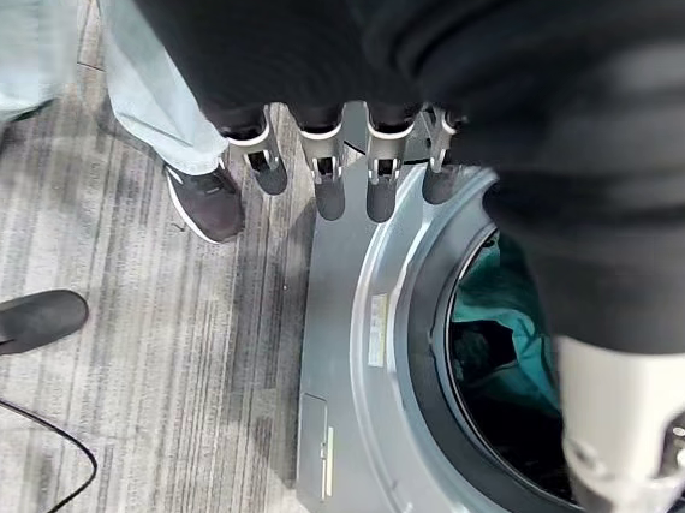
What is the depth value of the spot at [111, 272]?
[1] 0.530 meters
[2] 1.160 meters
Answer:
1
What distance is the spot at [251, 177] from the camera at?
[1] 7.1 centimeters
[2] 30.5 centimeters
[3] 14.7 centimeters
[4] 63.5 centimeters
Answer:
4
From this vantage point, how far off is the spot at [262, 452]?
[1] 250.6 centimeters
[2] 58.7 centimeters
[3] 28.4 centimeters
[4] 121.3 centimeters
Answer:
2
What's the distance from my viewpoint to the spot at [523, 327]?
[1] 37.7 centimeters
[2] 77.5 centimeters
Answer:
1
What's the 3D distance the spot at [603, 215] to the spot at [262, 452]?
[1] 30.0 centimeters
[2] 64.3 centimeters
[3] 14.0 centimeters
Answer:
2
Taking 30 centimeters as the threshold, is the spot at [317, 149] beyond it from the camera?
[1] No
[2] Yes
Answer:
1
